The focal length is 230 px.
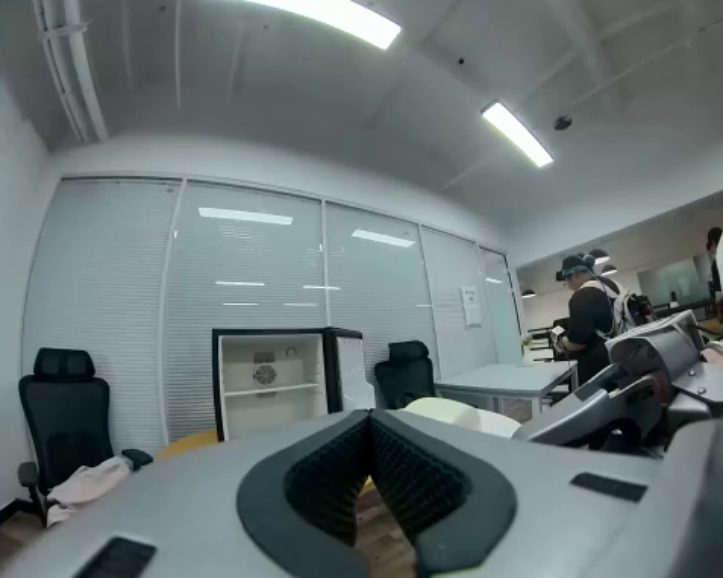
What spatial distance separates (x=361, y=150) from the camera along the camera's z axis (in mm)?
2245

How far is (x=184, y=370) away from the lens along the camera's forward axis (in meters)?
1.05

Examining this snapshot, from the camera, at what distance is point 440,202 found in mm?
2680

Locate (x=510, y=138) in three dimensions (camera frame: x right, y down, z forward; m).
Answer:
(1.363, -1.416, 1.692)

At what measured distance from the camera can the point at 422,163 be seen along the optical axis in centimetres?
272.5

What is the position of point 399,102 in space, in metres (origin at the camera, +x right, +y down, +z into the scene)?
(0.391, -2.004, 2.062)

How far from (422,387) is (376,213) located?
5.120ft

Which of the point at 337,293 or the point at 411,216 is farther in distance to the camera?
the point at 411,216

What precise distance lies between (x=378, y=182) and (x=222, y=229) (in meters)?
1.53

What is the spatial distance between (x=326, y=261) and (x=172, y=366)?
120.8 centimetres

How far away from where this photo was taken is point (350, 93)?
196.0cm

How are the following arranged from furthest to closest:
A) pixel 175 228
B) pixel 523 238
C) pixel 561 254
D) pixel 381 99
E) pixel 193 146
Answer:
1. pixel 523 238
2. pixel 561 254
3. pixel 381 99
4. pixel 193 146
5. pixel 175 228

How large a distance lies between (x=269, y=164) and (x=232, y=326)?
1.30m

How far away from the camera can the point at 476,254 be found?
9.290ft

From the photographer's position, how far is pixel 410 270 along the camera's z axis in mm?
2088

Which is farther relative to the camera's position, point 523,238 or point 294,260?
point 523,238

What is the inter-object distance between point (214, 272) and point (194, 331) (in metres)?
0.38

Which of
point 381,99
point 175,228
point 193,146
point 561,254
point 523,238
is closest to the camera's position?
point 175,228

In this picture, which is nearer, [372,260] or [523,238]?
[372,260]

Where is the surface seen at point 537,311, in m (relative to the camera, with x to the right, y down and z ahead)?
(3.066, 0.370, 3.379)

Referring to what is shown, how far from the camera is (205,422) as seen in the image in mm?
1023

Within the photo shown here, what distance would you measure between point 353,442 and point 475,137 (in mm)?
3324

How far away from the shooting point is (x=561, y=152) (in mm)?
2183
